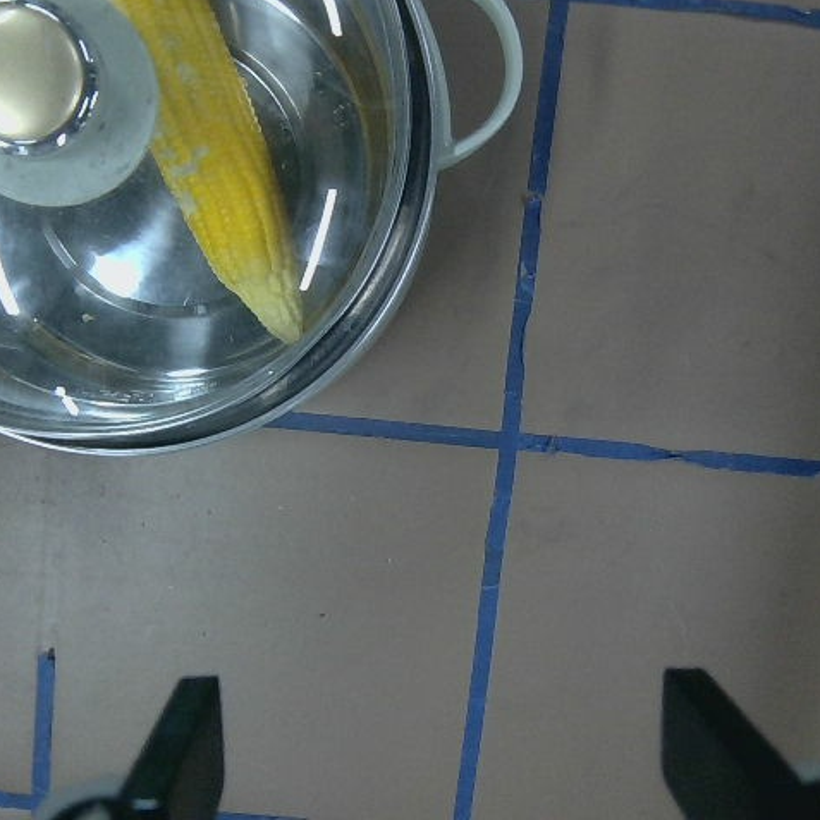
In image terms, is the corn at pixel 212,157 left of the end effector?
Yes
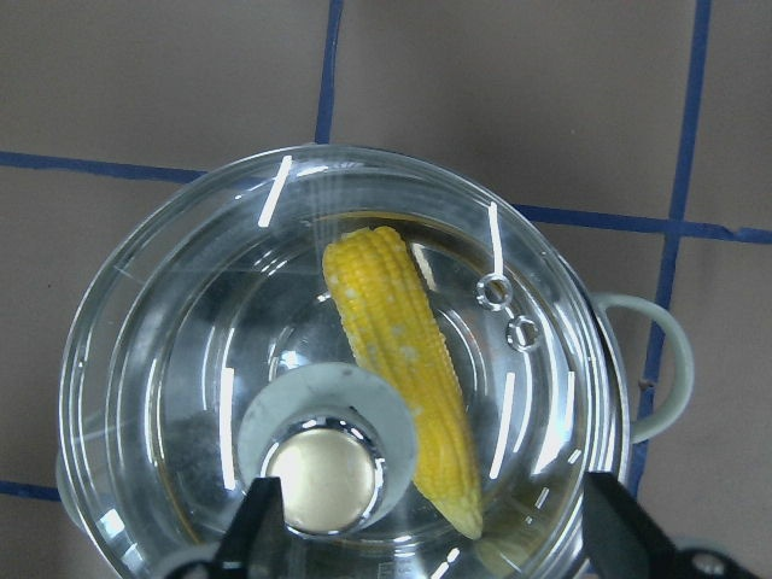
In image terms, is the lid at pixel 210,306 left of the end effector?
Yes
